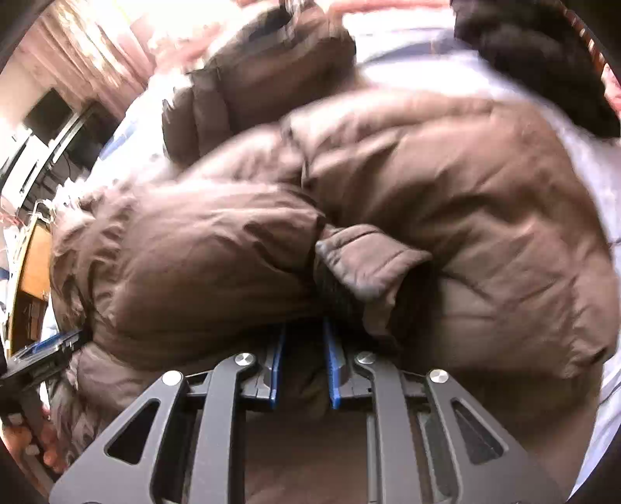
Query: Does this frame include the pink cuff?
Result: No
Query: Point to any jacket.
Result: (446, 174)
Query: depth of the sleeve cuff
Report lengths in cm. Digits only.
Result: 7.6
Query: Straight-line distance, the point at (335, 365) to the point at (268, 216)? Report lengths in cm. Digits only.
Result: 5.8
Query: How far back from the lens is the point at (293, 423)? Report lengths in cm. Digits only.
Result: 8.6
